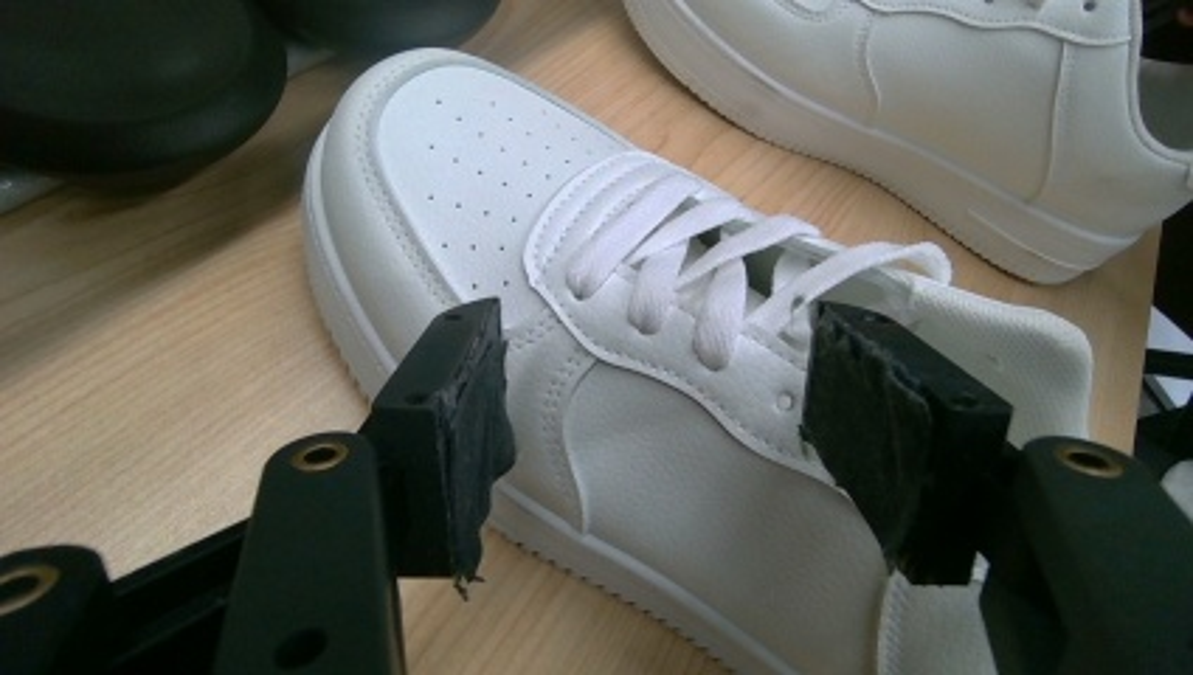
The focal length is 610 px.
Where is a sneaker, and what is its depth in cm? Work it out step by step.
Pixel: (482, 198)
Edges: (579, 572), (737, 202)
Apparent span = √((737 − 579)² + (572 − 202)²) = 402 px
True span ≈ 10.3 cm
Depth = focal length × true span ÷ apparent span = 610 × 10.3 ÷ 402 = 15.6 cm
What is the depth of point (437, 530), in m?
0.075
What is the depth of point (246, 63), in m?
0.169
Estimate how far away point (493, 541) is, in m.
0.171
